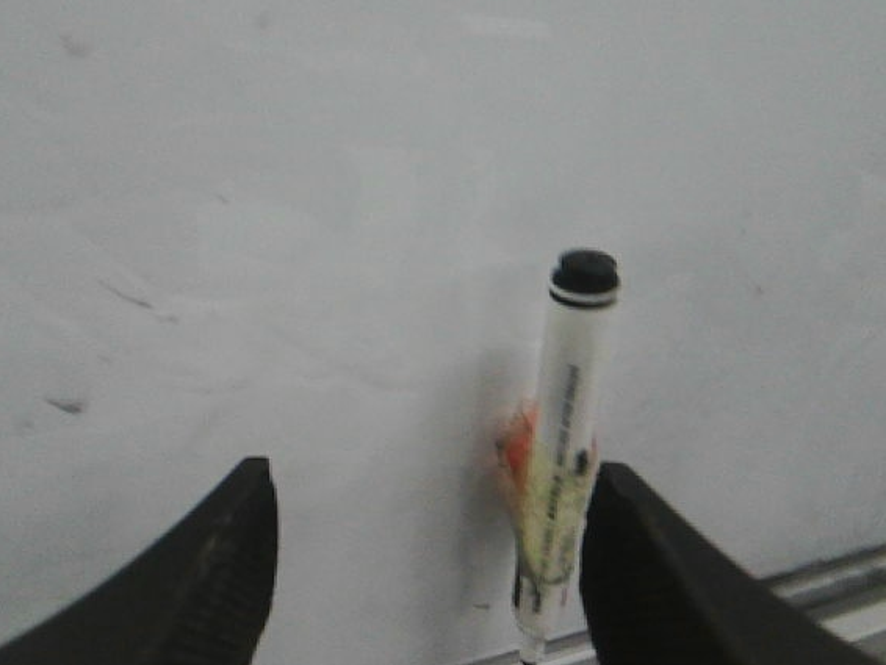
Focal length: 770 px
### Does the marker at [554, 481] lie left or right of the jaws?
right

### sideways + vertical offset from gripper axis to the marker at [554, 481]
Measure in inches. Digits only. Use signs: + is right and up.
(1.4, -2.0)

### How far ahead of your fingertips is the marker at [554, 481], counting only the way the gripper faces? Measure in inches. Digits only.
3.3

